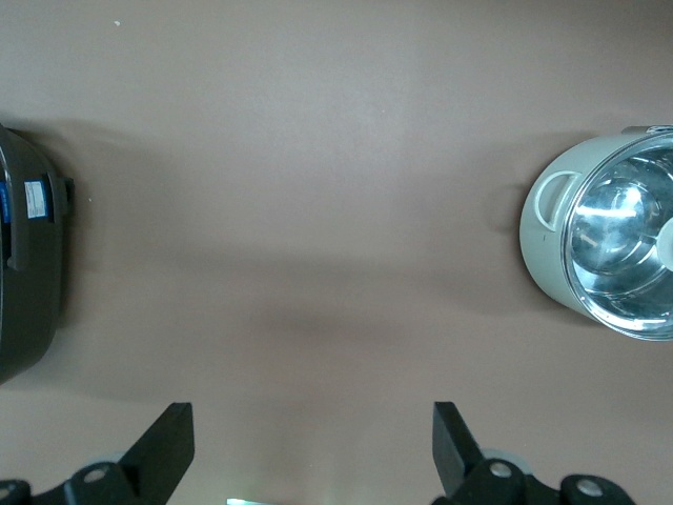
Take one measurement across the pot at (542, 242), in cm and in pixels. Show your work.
True size ≈ 22.5 cm
Edge pixels: (596, 138), (596, 320)
Size in pixels = 320 - 138 = 182 px
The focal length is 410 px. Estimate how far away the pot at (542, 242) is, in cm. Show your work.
Depth = focal length * true size / size in pixels = 410 * 22.5 / 182 = 50.7 cm
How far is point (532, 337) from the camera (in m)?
0.628
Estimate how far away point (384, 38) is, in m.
0.551
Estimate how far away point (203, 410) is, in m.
0.651
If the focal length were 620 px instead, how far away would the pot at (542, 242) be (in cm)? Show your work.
Depth = focal length * true size / size in pixels = 620 * 22.5 / 182 = 76.6 cm
